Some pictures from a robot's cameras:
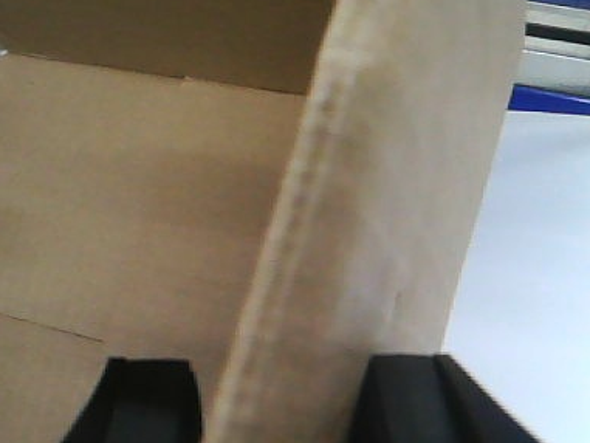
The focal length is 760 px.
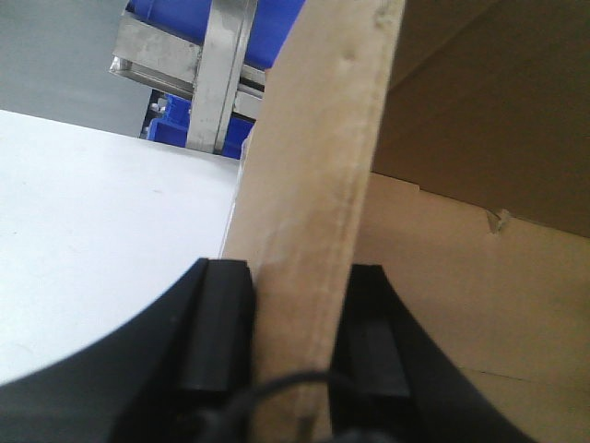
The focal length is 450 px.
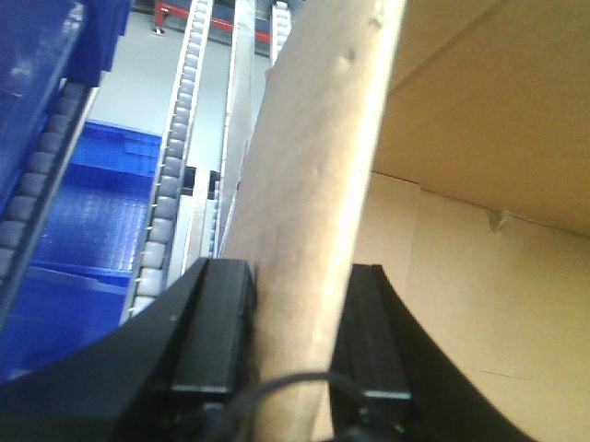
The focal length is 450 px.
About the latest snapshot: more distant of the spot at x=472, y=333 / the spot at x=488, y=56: The spot at x=472, y=333.
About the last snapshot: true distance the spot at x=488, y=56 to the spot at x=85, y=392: 189 mm.
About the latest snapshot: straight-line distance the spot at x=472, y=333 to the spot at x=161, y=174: 432 mm.
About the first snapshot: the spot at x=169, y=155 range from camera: 359 mm.
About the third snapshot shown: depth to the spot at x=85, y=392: 62 mm.
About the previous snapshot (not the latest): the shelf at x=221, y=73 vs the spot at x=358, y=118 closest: The spot at x=358, y=118.
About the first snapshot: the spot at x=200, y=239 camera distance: 349 mm.
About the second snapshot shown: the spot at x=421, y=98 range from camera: 238 mm.
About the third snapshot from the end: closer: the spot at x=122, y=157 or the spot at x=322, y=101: The spot at x=322, y=101.
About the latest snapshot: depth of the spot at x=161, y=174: 620 mm.
